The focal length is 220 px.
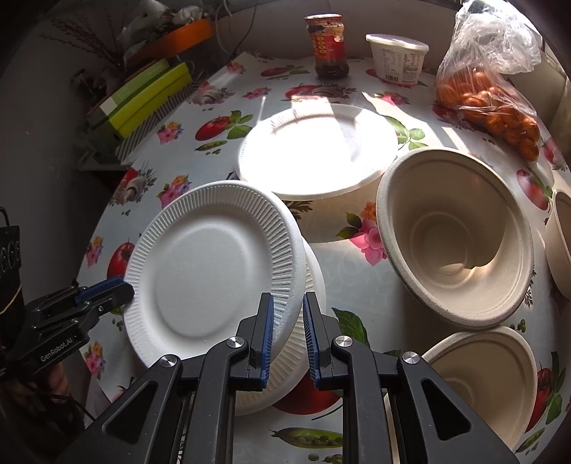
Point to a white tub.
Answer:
(398, 57)

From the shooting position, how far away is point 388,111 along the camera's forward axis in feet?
0.79

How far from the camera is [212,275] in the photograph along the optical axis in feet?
0.51

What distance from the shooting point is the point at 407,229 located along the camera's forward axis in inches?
5.89

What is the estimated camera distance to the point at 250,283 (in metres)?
0.15

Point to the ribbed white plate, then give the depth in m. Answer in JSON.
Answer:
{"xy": [211, 268], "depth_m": 0.159}

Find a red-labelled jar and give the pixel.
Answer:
(327, 46)

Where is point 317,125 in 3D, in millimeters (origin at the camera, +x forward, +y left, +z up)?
(247, -41, 148)

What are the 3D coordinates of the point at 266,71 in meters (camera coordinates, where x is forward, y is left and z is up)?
(0.414, 0.046, 0.415)

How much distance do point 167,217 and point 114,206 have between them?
210mm

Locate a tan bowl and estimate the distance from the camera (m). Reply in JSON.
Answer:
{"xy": [455, 236], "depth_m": 0.142}

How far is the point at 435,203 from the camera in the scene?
0.15 m

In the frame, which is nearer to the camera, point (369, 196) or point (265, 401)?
point (265, 401)

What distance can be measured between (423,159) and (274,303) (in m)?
0.15

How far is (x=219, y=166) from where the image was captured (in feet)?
0.83

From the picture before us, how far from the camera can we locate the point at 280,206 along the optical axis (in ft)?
0.48

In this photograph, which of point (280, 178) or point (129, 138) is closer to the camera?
point (280, 178)

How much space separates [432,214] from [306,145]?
0.515 feet

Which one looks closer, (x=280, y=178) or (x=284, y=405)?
(x=284, y=405)

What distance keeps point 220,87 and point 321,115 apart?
0.983 ft

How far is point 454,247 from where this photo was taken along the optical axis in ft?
0.46
